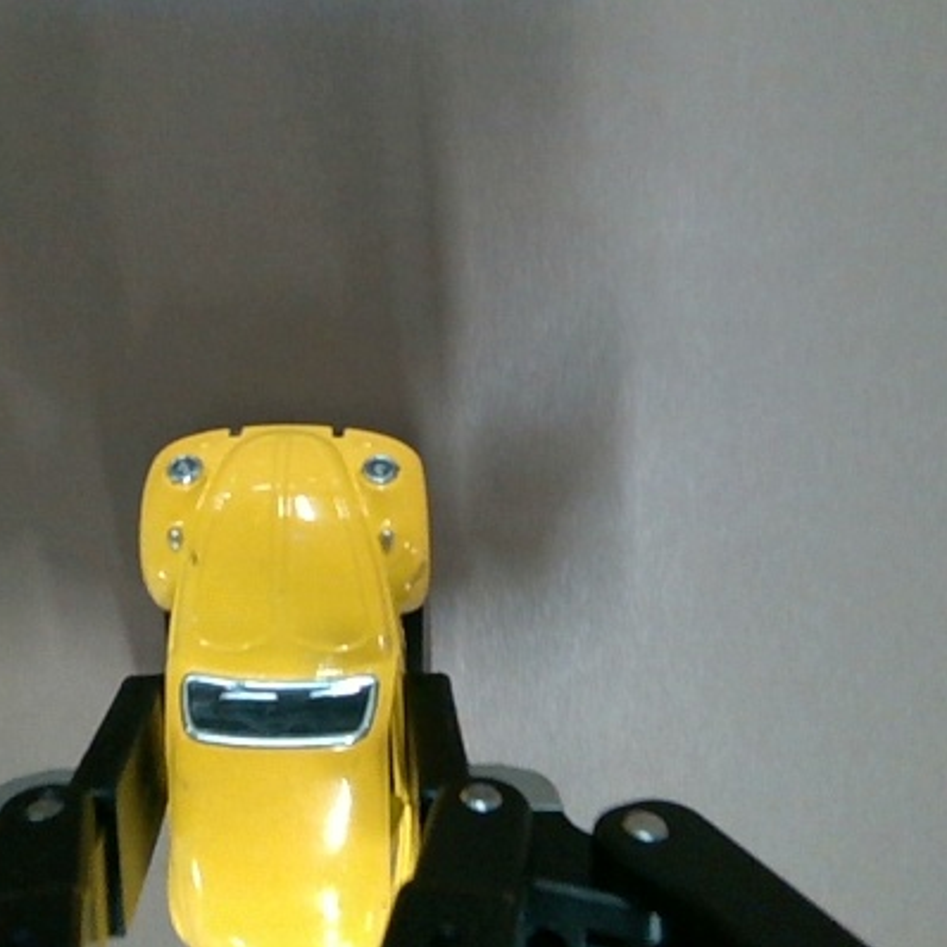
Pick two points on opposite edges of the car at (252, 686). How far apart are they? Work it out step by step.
True span: about 3.4 cm
Opposite edges: (165, 686), (400, 686)
Apparent span = 400 - 165 = 235 px
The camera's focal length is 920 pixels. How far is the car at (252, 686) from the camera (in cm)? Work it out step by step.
Distance = focal length * true span / apparent span = 920 * 3.4 / 235 = 13.3 cm
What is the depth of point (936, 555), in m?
0.157
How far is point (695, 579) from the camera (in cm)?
16.0
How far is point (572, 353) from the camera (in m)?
0.153
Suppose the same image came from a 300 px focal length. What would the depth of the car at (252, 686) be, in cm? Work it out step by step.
Distance = focal length * true span / apparent span = 300 * 3.4 / 235 = 4.3 cm
